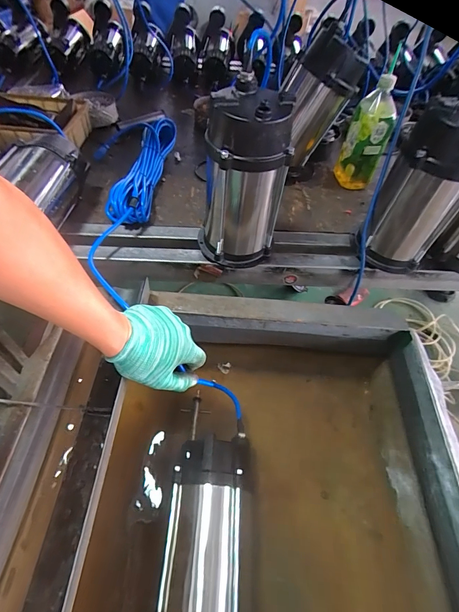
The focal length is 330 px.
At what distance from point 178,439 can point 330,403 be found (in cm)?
28.6

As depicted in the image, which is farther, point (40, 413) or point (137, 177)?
point (137, 177)

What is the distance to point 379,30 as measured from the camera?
1114mm

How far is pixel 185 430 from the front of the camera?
1.834 ft

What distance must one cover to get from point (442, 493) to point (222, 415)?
1.080 feet

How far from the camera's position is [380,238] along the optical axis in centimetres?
57.9

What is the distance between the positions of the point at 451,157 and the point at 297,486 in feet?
1.800

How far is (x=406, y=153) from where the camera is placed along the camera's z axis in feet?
1.675

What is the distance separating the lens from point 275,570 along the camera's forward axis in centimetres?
49.8

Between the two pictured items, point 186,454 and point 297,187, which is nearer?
point 186,454

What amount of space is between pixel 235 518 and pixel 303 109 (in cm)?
72.5

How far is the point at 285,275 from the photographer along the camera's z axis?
0.620m

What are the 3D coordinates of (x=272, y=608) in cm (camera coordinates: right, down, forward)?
(6.1, 43.0, 47.3)

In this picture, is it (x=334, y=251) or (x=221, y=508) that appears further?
(x=334, y=251)

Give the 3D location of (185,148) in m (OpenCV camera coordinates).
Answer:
(-0.110, -0.397, 0.825)

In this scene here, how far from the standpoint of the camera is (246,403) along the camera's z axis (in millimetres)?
617

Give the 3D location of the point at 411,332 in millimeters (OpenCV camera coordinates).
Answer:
(291, 43, 527)

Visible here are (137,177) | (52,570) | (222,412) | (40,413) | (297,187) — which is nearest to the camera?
(52,570)

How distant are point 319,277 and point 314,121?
335 millimetres

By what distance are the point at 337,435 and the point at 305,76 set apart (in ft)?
2.192

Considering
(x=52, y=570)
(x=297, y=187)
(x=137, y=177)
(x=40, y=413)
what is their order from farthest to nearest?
1. (x=297, y=187)
2. (x=137, y=177)
3. (x=40, y=413)
4. (x=52, y=570)

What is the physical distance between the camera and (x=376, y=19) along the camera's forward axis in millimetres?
1042

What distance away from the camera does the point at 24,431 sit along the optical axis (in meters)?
0.416
